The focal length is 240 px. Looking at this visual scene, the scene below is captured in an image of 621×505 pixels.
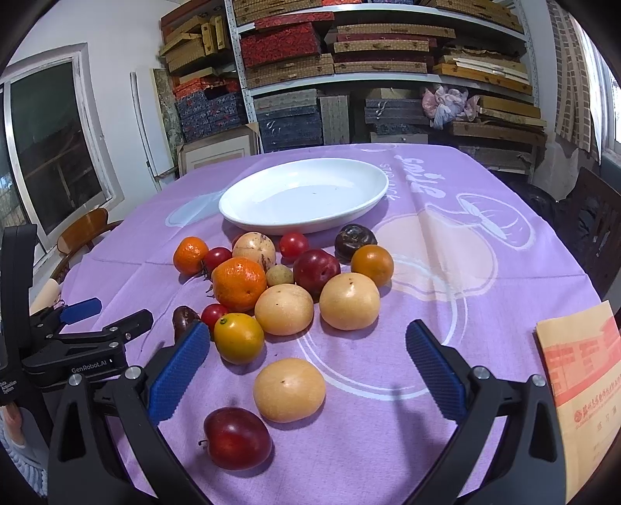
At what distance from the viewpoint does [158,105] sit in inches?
47.26

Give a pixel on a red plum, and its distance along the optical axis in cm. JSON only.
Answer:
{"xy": [238, 438], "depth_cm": 9.2}

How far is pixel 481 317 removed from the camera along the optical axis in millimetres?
155

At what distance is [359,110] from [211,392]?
1559 millimetres

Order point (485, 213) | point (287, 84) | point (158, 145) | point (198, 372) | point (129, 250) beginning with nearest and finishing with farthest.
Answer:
1. point (198, 372)
2. point (485, 213)
3. point (129, 250)
4. point (287, 84)
5. point (158, 145)

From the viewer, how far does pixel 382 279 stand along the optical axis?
0.19m

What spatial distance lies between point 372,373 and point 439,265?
0.433 feet

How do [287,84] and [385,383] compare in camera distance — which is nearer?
[385,383]

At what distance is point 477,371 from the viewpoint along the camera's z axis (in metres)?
0.06

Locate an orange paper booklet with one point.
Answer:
(582,381)

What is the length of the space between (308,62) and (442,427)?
4.937ft

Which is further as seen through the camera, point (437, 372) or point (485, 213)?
point (485, 213)

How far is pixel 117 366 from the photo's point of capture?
102 mm

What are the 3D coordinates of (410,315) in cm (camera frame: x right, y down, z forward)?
(8.4, 4.8, 17.6)

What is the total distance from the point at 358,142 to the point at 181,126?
1326 millimetres

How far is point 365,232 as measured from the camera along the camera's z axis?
241 mm

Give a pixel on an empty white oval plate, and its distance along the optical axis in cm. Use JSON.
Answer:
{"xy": [303, 194], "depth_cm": 38.0}

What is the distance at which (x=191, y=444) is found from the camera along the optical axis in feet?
0.36

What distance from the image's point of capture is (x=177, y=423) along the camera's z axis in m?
0.12

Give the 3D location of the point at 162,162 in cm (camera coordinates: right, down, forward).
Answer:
(-103.3, -66.7, 138.7)
